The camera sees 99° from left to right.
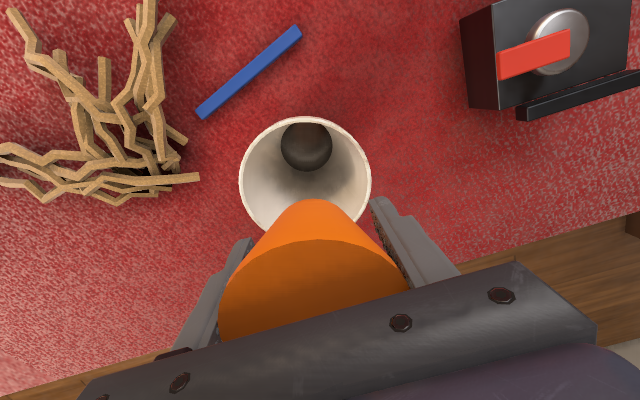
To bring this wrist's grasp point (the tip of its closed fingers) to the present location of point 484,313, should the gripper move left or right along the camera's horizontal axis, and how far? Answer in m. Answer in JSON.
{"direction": "right", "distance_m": 0.035}

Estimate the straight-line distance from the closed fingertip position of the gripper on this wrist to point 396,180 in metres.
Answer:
0.248

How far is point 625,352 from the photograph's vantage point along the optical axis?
1537 mm

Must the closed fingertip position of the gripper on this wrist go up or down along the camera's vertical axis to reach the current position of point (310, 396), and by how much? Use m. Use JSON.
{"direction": "down", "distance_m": 0.016}

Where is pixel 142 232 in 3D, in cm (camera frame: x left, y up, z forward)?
(25.1, -4.6, 38.6)

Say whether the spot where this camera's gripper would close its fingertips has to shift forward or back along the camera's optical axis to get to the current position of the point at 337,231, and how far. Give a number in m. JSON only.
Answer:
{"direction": "back", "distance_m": 0.066}

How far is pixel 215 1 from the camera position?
292 millimetres

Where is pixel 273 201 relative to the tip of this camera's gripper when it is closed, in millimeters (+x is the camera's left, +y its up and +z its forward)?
(39, 17, 96)

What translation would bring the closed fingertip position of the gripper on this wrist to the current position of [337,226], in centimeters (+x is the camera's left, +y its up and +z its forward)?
(-1.0, 1.0, -5.9)

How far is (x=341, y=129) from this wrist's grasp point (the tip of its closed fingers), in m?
0.075

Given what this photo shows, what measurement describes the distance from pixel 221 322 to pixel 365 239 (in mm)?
56

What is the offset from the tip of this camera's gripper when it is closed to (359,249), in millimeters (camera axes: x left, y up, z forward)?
(-16, 4, -71)

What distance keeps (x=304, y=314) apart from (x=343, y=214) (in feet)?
0.162

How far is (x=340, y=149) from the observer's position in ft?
0.973

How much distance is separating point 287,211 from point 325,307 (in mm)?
53

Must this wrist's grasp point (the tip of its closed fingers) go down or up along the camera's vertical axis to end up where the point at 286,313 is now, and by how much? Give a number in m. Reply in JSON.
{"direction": "down", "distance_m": 0.019}

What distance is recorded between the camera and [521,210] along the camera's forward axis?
1.308ft

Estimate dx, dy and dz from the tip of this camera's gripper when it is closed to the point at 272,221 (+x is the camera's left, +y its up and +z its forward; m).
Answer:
(0.036, 0.001, 0.070)

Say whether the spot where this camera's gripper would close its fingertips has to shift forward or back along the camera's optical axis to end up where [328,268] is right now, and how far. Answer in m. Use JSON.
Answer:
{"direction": "back", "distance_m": 0.069}

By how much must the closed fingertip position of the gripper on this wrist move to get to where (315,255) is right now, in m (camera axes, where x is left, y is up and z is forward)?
(-0.002, 0.002, -0.071)
